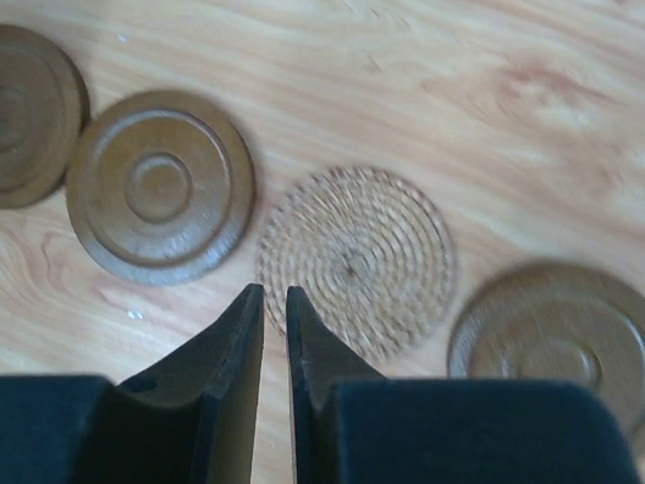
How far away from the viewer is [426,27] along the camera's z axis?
25.7 centimetres

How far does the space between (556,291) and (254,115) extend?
18.5cm

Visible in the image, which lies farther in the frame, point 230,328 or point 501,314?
point 501,314

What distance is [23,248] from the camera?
0.278 metres

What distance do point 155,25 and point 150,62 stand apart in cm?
2.2

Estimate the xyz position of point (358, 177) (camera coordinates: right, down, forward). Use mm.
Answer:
(19, -35, 257)

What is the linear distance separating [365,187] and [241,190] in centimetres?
6.7

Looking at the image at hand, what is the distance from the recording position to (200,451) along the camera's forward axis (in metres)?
0.054

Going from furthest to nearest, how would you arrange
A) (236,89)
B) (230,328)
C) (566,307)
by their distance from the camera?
(236,89)
(566,307)
(230,328)

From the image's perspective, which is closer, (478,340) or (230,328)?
(230,328)

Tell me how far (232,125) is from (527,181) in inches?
6.34

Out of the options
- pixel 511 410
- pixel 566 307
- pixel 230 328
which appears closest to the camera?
pixel 511 410

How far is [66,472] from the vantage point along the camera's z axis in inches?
1.16

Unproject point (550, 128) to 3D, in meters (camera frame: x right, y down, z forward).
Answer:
(0.119, -0.059, 0.253)

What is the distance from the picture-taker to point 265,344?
0.876 ft

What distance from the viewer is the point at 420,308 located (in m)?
0.256

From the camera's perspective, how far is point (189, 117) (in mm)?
259

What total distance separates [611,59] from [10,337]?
0.375 metres

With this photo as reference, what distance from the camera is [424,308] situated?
0.256m

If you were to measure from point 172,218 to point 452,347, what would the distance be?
168 mm

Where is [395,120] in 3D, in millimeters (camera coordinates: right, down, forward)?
(39, -66, 260)

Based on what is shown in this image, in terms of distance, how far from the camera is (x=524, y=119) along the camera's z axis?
0.254m
